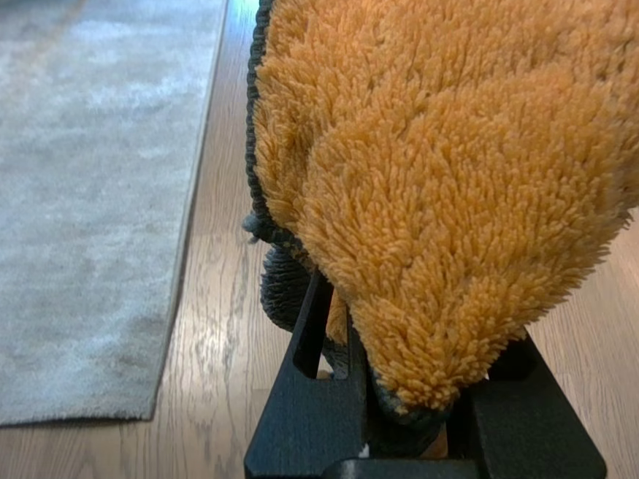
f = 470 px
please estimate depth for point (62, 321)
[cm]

82.2cm

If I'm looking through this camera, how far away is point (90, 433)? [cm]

72.7cm

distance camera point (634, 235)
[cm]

80.6cm

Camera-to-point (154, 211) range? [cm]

93.2cm

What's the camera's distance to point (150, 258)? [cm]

87.5cm

